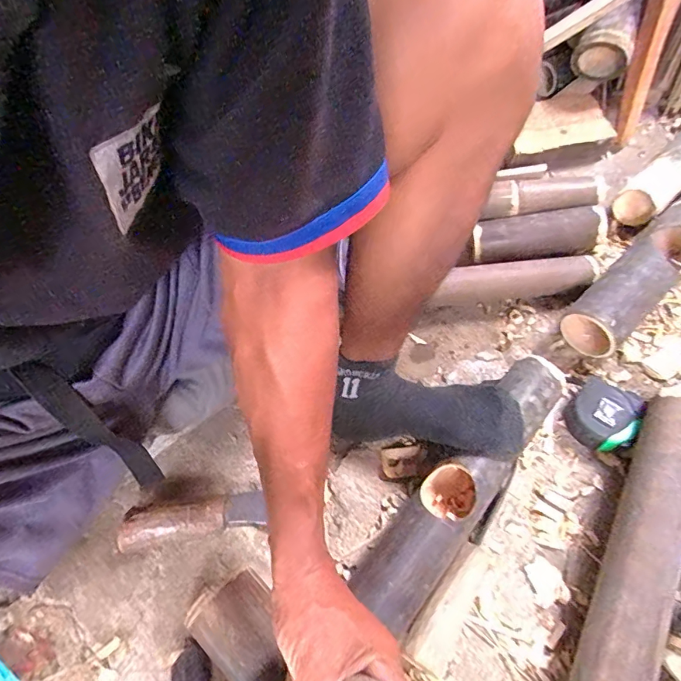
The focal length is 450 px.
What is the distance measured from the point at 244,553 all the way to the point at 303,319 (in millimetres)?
341

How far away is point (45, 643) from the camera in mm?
508

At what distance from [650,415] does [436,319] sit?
0.949 ft

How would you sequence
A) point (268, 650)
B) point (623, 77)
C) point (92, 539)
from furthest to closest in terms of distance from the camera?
point (623, 77) → point (92, 539) → point (268, 650)

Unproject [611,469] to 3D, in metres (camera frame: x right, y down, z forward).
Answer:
(0.316, 0.150, 0.527)

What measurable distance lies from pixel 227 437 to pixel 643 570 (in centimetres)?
46.5

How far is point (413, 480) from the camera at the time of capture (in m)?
0.548

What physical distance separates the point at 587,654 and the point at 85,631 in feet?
1.684

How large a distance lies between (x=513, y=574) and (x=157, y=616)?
1.281ft

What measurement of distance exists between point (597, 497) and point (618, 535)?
2.92 inches

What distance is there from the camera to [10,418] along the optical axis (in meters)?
0.337

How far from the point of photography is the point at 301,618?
1.003 feet

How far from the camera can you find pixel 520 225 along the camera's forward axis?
2.201 ft

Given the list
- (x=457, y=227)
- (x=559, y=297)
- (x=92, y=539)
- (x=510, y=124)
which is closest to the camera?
(x=510, y=124)

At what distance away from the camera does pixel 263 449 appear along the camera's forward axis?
0.332m

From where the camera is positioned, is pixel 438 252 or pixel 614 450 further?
pixel 614 450

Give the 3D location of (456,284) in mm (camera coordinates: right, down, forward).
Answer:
(162, -78, 632)

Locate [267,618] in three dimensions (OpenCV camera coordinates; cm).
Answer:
(-7.3, 27.4, 44.7)

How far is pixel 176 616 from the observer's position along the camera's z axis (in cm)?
49.0

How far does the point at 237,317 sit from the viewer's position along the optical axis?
0.329 meters

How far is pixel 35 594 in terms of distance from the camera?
512 mm

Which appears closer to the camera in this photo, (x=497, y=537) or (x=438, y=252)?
(x=438, y=252)
